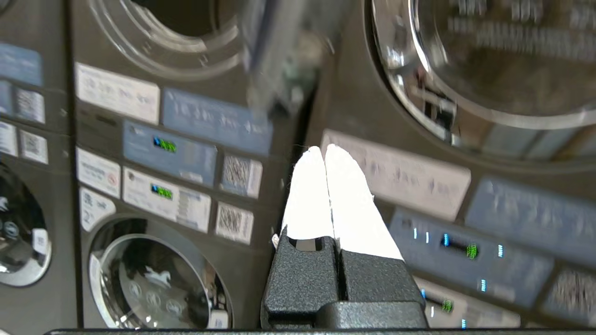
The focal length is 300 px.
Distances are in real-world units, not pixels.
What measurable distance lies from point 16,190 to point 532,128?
148.6 cm

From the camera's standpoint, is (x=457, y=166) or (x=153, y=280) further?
(x=153, y=280)

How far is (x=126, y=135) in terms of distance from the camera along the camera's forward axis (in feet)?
2.635

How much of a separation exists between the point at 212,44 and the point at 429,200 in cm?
57.7

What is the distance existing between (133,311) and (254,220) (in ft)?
1.998

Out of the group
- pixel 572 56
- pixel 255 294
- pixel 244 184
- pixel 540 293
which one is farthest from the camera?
pixel 255 294

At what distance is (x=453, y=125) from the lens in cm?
52.4

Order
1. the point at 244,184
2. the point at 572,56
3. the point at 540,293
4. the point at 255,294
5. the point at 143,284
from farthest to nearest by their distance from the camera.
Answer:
the point at 143,284 > the point at 255,294 > the point at 244,184 > the point at 540,293 > the point at 572,56

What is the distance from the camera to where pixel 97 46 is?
0.770 m

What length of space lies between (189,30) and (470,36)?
59.9cm

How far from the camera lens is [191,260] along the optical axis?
2.820ft

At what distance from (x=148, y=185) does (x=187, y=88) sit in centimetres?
29.9

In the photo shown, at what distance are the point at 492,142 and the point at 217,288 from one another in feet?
2.498

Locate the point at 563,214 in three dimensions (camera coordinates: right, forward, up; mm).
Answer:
(442, 503, -79)

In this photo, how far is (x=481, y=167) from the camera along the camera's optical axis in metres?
0.524

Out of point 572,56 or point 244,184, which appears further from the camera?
point 244,184

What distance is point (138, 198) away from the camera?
2.781 feet

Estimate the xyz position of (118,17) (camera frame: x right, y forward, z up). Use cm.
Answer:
(-45.3, 75.3, 37.5)

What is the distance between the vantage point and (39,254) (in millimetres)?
1092

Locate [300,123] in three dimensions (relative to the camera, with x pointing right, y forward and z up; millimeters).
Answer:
(1, 692, 102)

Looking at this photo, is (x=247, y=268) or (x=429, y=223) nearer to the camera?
(x=429, y=223)

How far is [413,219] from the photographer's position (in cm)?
58.8

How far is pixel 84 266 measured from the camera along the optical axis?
102.8cm
